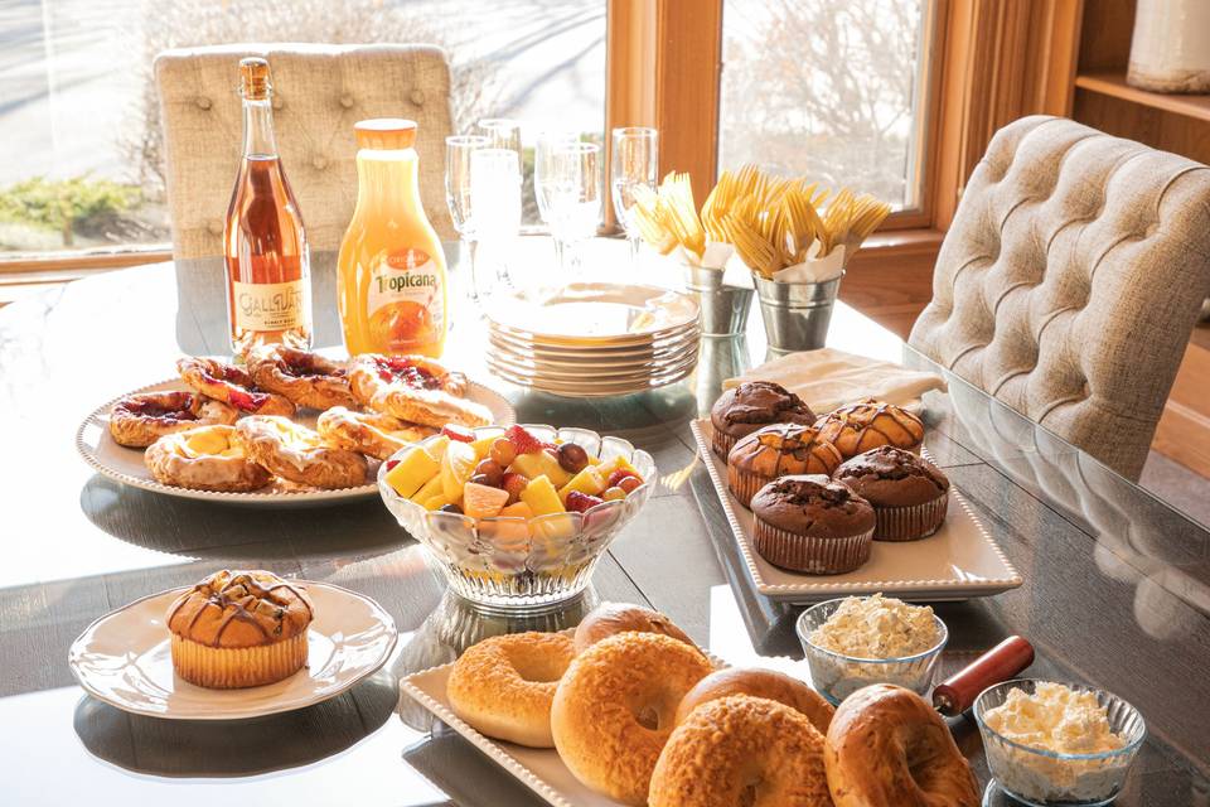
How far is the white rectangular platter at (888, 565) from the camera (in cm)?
107.1
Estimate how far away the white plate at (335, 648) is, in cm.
92.9
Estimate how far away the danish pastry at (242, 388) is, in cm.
135.4
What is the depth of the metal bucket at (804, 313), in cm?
162.6
